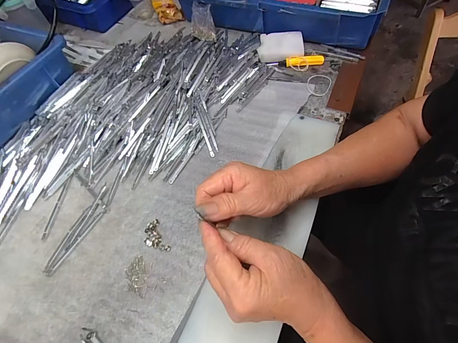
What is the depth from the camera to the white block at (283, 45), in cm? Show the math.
Edges: (257, 50), (304, 44)
Actual span across the line of sight ≈ 9.0 cm
Span in the image = sqrt((304 - 257)^2 + (50 - 44)^2) = 47 px
Focal length ≈ 270 px
Distance = focal length * actual span / span in the image = 270 * 9.0 / 47 = 51.7 cm
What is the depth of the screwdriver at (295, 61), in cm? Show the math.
Edges: (267, 65), (325, 58)
Actual span across the line of sight ≈ 11.0 cm
Span in the image = sqrt((325 - 267)^2 + (65 - 58)^2) = 58 px
Distance = focal length * actual span / span in the image = 270 * 11.0 / 58 = 51.2 cm
